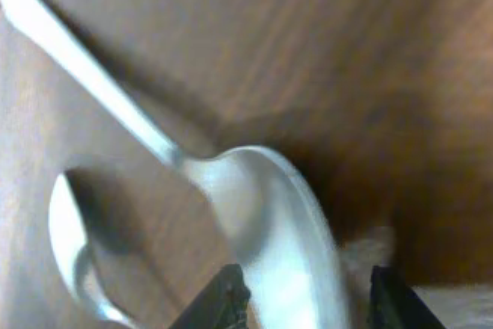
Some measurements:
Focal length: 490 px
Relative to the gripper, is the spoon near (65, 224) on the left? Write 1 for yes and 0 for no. 1
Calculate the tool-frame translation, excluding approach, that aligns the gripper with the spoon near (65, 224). Left 91 mm / down 45 mm
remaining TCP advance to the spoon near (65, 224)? Approx. 78 mm
